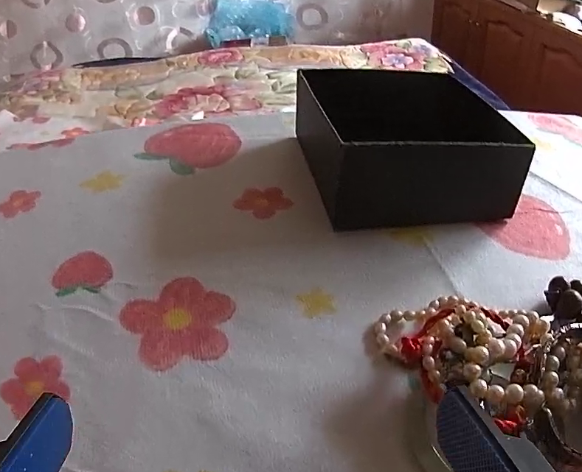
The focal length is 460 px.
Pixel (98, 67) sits 1.247 metres from the camera.
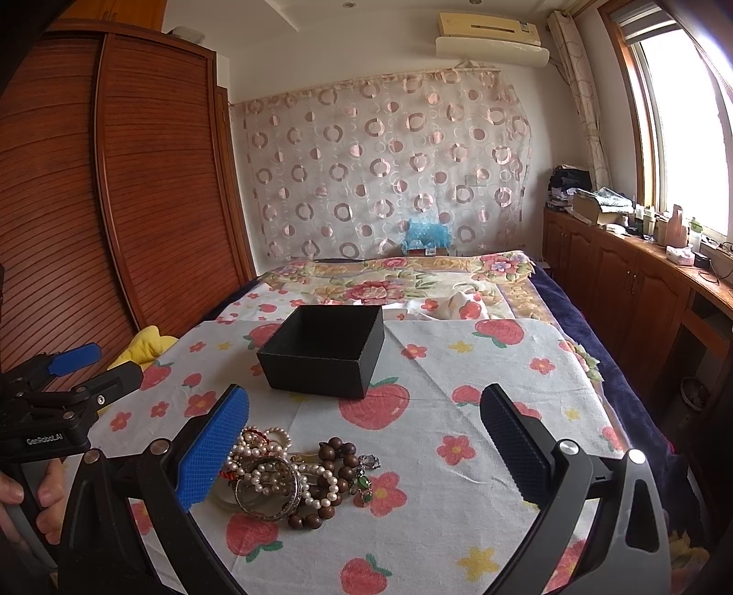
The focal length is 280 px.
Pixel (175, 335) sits 0.923 metres from the camera.
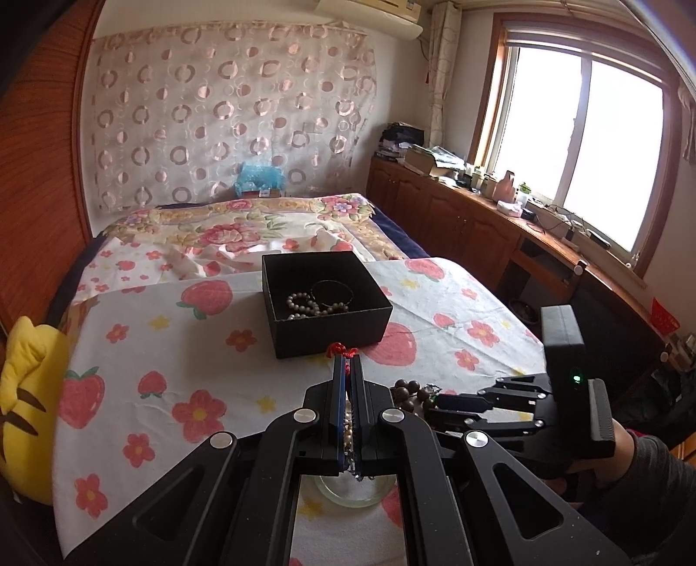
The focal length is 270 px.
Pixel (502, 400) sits 0.207 metres from the camera.
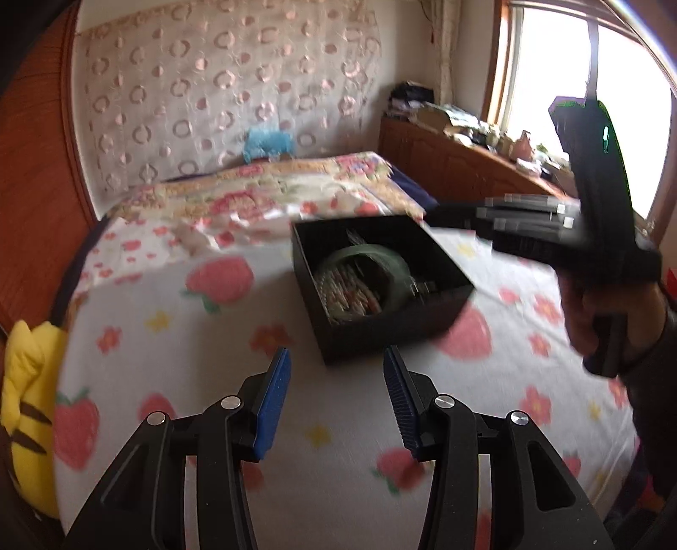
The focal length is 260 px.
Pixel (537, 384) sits 0.182 metres from the camera.
